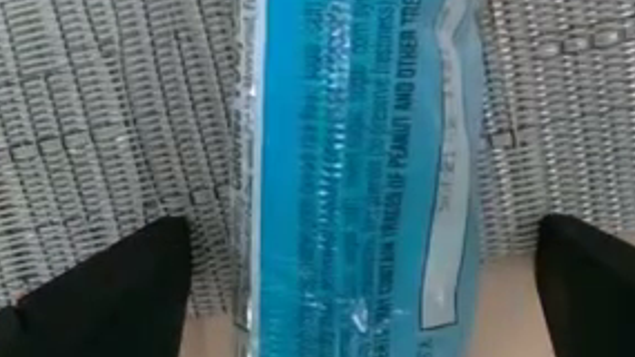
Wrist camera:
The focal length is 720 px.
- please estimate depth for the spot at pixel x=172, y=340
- Approximately 9.9 cm
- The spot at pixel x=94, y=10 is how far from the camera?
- Approximately 9.7 cm
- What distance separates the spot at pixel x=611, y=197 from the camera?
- Approximately 10.5 cm
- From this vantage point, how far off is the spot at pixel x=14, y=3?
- Approximately 9.6 cm
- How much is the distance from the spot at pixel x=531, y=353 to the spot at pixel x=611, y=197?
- Approximately 2.7 cm
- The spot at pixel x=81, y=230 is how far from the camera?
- Approximately 10.6 cm
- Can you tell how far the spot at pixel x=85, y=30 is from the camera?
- Approximately 9.7 cm
